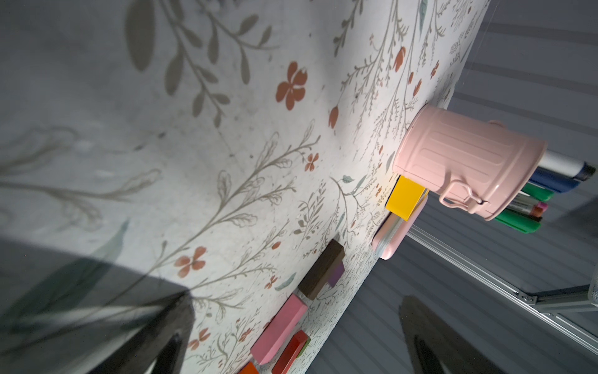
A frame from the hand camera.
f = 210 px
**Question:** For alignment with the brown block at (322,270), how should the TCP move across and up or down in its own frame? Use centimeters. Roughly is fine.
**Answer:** Move the gripper 2 centimeters to the right and 8 centimeters down.

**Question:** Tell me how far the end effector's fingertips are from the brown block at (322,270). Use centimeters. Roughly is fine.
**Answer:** Looks like 12 centimeters.

